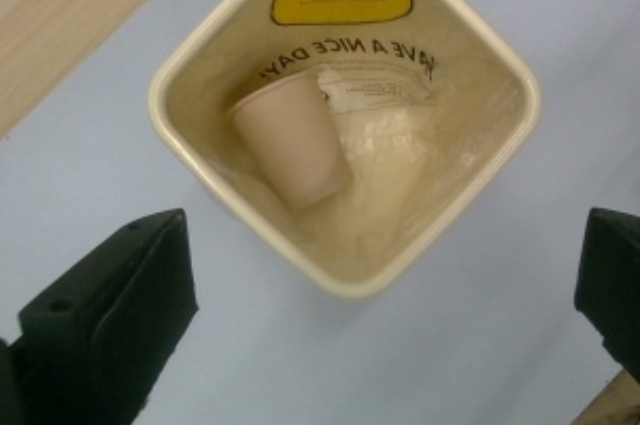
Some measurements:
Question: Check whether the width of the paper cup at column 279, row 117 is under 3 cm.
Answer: No

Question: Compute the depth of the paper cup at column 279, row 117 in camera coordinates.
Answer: The paper cup at column 279, row 117 sits about 30.2 cm away.

